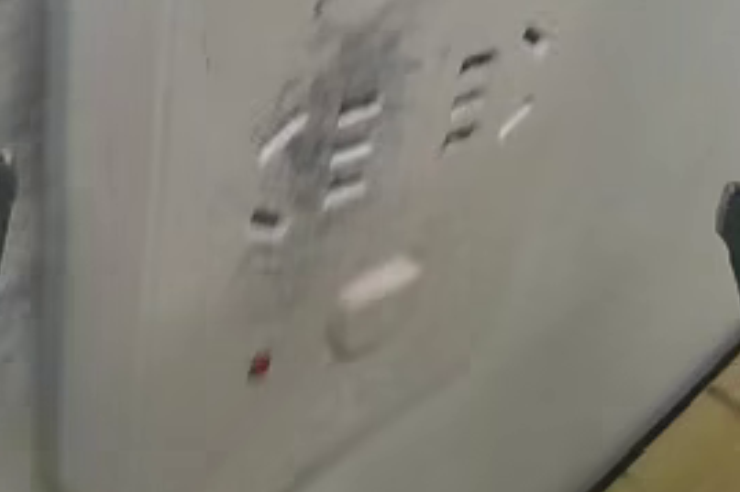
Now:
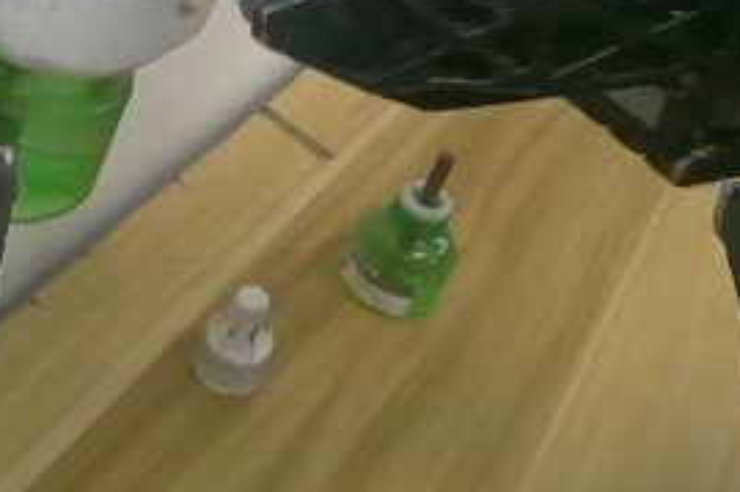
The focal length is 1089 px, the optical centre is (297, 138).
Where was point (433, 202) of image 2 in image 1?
out of view
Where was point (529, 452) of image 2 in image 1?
out of view
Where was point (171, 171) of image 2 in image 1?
[622, 468]
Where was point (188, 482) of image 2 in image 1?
out of view
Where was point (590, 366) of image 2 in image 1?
out of view
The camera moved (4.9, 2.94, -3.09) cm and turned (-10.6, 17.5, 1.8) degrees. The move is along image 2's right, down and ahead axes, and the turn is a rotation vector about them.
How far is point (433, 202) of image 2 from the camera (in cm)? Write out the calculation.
Match in image 1: out of view, so can't triangulate
Depth ≈ 44.8 cm
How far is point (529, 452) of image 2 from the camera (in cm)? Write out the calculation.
Match in image 1: out of view, so can't triangulate
Depth ≈ 41.4 cm
